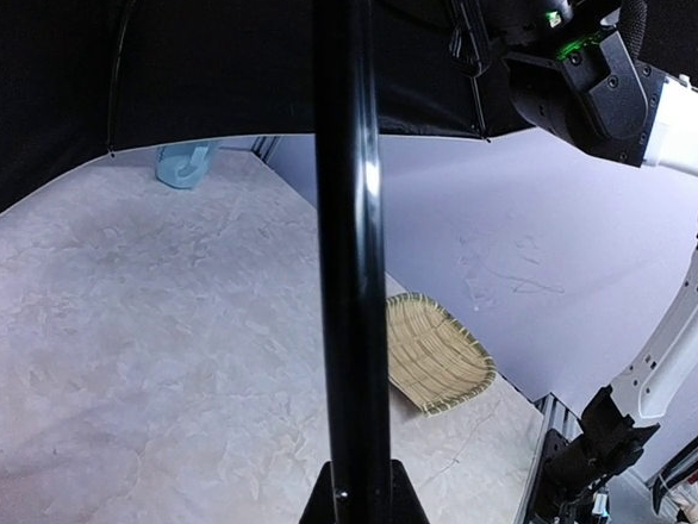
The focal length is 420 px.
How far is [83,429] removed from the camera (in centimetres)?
22.7

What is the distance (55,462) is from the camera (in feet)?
0.645

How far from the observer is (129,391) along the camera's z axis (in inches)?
10.70

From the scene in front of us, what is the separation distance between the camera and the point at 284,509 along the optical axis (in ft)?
0.865

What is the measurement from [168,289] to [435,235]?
464 millimetres

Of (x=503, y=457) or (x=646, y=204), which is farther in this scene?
(x=646, y=204)

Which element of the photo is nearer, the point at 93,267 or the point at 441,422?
the point at 93,267

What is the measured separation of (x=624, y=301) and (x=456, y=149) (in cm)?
37.5

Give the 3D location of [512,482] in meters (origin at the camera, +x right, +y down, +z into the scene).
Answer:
(0.186, 0.251, 0.408)

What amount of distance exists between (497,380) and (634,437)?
246mm

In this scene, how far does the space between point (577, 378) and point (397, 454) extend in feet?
1.415

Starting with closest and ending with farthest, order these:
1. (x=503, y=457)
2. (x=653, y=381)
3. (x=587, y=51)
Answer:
1. (x=587, y=51)
2. (x=653, y=381)
3. (x=503, y=457)

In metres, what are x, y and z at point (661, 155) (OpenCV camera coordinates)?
(0.176, -0.061, 0.186)

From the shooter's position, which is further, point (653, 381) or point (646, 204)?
point (646, 204)

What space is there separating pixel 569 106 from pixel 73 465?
13.63 inches

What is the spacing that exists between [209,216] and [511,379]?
0.556 metres

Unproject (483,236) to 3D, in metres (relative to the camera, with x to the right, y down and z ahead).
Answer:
(0.220, -0.043, 0.669)

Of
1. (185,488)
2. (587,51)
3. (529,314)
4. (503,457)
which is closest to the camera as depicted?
(587,51)

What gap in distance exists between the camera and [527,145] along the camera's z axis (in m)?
0.612

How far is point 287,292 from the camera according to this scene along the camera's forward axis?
1.600 feet

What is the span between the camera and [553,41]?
0.161 meters

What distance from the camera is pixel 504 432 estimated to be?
0.485 meters

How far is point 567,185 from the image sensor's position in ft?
1.939
